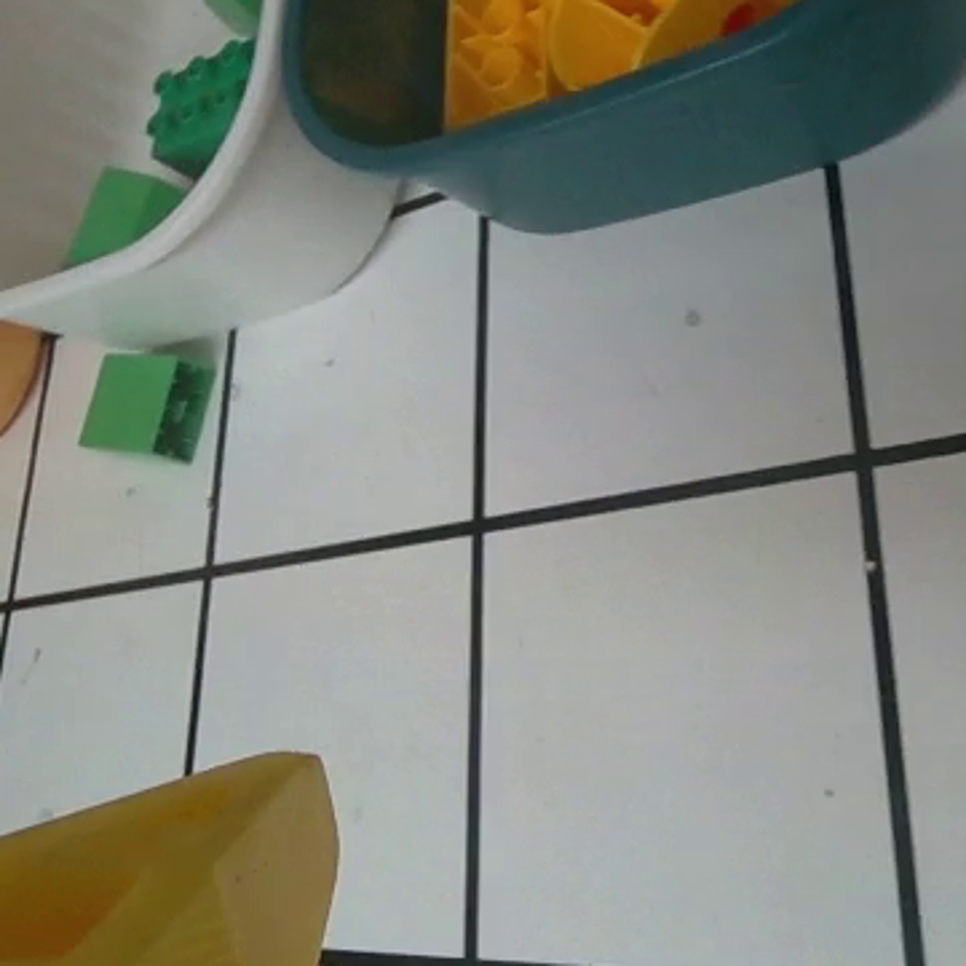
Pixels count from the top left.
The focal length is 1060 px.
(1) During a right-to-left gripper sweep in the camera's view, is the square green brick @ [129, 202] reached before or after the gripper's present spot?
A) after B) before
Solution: A)
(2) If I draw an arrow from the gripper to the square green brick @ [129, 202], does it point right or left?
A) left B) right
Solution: A)
